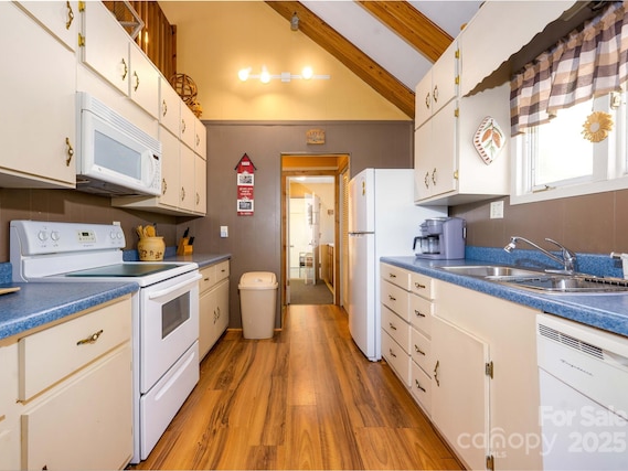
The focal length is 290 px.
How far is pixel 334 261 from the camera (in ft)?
15.6

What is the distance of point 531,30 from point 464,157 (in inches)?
27.8

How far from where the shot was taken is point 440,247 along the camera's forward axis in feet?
7.50

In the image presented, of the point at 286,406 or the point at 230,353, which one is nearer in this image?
the point at 286,406

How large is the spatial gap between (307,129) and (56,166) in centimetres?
262

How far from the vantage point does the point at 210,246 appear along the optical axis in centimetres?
332

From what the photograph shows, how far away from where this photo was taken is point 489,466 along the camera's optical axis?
1.17 meters

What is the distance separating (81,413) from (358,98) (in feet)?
11.7

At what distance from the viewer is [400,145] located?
3472 millimetres

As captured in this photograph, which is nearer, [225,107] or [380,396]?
[380,396]

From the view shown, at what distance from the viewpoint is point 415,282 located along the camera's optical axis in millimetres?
1843

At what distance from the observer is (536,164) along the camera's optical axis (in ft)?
5.95

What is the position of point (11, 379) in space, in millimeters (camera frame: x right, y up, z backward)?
(-794, -379, -726)

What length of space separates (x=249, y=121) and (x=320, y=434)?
10.1ft

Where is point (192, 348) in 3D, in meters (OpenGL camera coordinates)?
(-0.84, -0.77, -1.96)

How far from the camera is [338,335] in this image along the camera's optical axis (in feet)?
10.4

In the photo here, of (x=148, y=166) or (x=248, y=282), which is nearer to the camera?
(x=148, y=166)

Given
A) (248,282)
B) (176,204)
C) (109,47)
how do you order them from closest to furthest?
(109,47) < (176,204) < (248,282)

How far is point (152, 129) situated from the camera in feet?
6.61

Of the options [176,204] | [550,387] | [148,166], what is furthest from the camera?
[176,204]

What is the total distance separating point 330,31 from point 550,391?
3.42 m

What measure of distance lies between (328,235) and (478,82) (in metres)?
5.51

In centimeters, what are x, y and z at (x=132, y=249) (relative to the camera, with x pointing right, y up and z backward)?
(-143, -11, -224)
